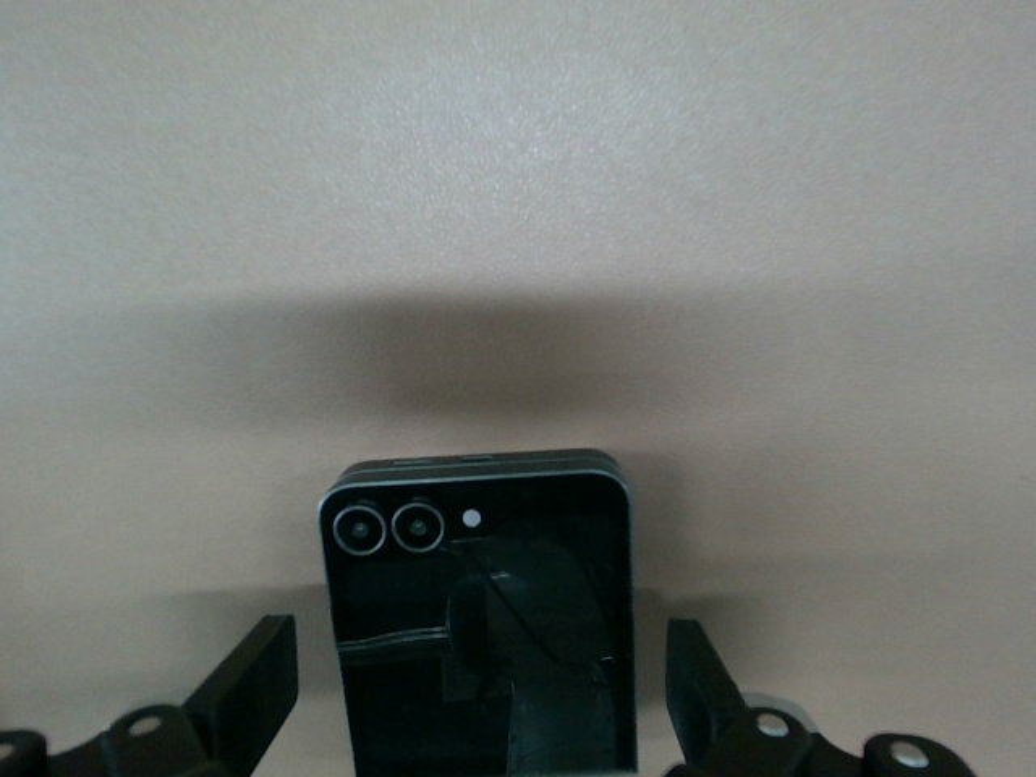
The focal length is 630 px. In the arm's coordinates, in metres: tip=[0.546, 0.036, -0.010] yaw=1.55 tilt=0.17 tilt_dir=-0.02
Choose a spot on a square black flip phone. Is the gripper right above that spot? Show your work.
Square black flip phone: at (478, 609)
Where the gripper would land: (483, 632)
Offset right in the image ≈ 0.001 m
Offset up in the image ≈ 0.018 m
Image right, in the arm's axes = (cos(yaw), sin(yaw)) = (cos(1.55), sin(1.55)) = (0.021, 1.000)
Image up, in the arm's axes = (-sin(yaw), cos(yaw)) = (-1.000, 0.021)
Move = offset right × image right + offset up × image up = 0.001 × (0.021, 1.000) + 0.018 × (-1.000, 0.021) = (-0.018, 0.001) m
Goal = tip + move = (0.546, 0.036) + (-0.018, 0.001) = (0.528, 0.037) m
Distance to move = √((-0.018)² + 0.001²) = 0.018 m
Lined up (within 0.02 m)? 0.018 < 0.02, so yes
